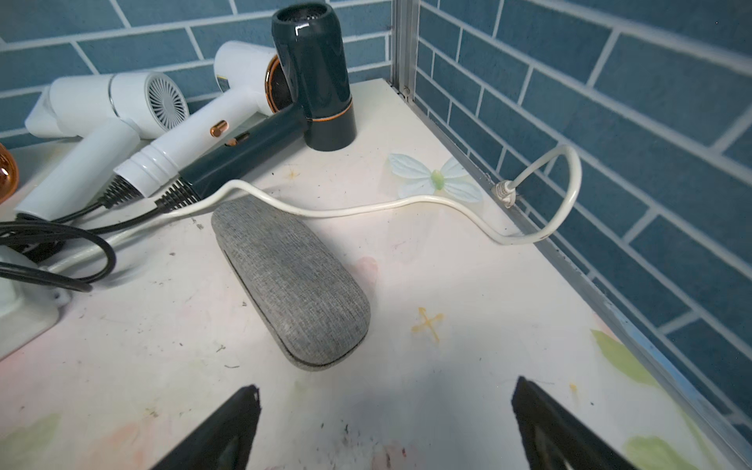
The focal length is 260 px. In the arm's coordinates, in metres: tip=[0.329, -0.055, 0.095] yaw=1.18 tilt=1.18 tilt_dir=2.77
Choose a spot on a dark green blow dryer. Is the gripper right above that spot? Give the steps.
Dark green blow dryer: pixel (322, 101)
Going straight down, the gripper lands at: (385, 430)
Offset right in the picture ≈ -0.064 m
Offset up in the picture ≈ 0.270 m
Picture right, in the arm's axes = (cos(yaw), sin(yaw)) = (cos(1.18), sin(1.18)) = (0.381, 0.925)
Picture up, in the arm's axes = (-sin(yaw), cos(yaw)) = (-0.925, 0.381)
Move = offset right × picture right + offset up × picture up = -0.064 × (0.381, 0.925) + 0.270 × (-0.925, 0.381) = (-0.274, 0.044) m
New position = tip + move = (0.329, -0.055) + (-0.274, 0.044) = (0.055, -0.011) m
Length of the move = √((-0.274)² + 0.044²) = 0.278 m
Lined up (within 0.02 m)? 0.278 ≥ 0.02, so no
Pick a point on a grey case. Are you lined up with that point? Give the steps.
Grey case: pixel (291, 281)
Going straight down, the gripper lands at: (385, 430)
Offset right in the picture ≈ -0.061 m
Offset up in the picture ≈ 0.073 m
Picture right, in the arm's axes = (cos(yaw), sin(yaw)) = (cos(1.18), sin(1.18)) = (0.381, 0.925)
Picture up, in the arm's axes = (-sin(yaw), cos(yaw)) = (-0.925, 0.381)
Move = offset right × picture right + offset up × picture up = -0.061 × (0.381, 0.925) + 0.073 × (-0.925, 0.381) = (-0.091, -0.029) m
New position = tip + move = (0.329, -0.055) + (-0.091, -0.029) = (0.238, -0.084) m
Length of the move = √((-0.091)² + (-0.029)²) = 0.096 m
Lined up (within 0.02 m)? 0.096 ≥ 0.02, so no
